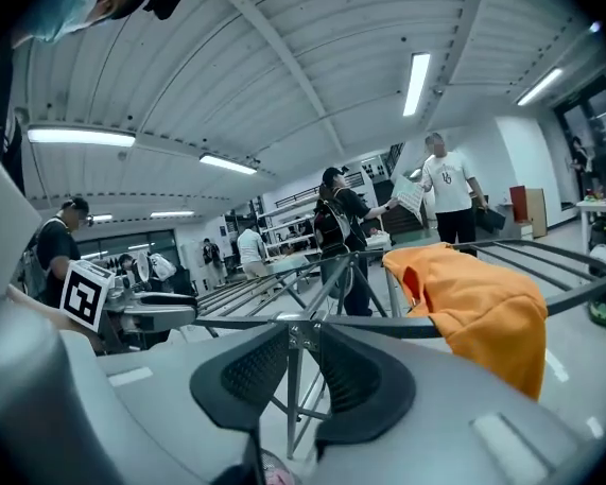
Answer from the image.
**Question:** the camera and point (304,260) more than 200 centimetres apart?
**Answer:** Yes

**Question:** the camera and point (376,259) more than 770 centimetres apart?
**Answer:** No

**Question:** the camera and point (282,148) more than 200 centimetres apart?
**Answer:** Yes

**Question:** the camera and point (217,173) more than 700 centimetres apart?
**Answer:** No

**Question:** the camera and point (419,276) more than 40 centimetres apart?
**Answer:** No

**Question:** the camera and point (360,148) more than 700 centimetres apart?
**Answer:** No

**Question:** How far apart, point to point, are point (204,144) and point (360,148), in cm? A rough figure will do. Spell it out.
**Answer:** Three hundred twenty-five centimetres

